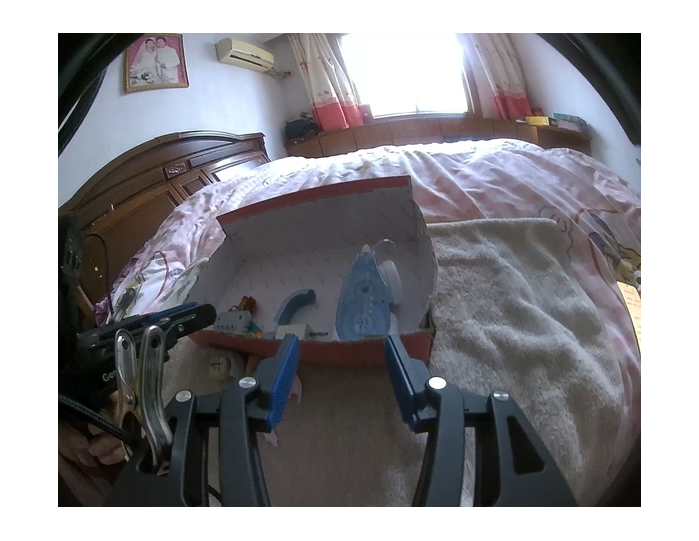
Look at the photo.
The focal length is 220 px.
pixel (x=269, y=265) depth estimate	12.4 inches
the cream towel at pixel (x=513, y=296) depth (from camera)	6.6 inches
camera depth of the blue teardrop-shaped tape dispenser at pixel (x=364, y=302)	6.5 inches
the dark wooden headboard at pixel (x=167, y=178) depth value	34.4 inches
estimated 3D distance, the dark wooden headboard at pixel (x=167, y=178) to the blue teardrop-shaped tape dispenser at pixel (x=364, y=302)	53.6 inches
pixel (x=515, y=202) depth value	10.0 inches
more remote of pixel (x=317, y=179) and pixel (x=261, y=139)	pixel (x=261, y=139)
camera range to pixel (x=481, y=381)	5.3 inches
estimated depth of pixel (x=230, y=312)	9.3 inches
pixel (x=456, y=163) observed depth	15.7 inches
